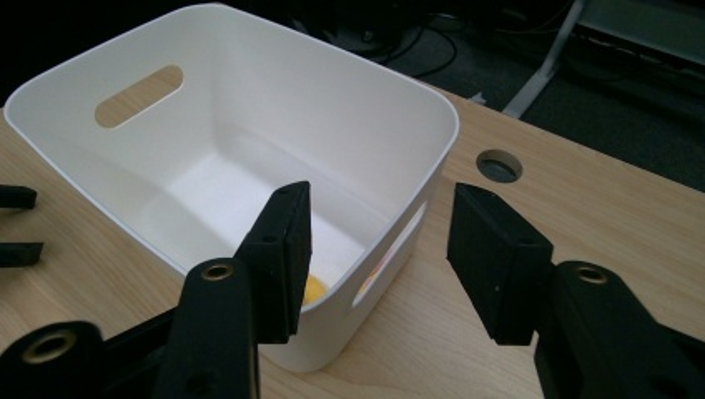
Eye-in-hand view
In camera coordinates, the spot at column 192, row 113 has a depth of 0.348 meters.
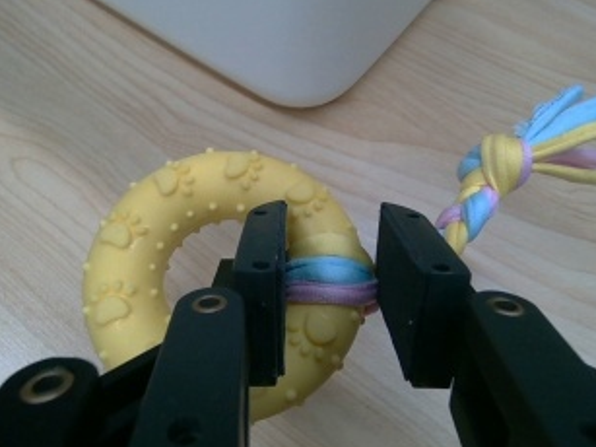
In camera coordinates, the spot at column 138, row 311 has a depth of 0.095 meters.
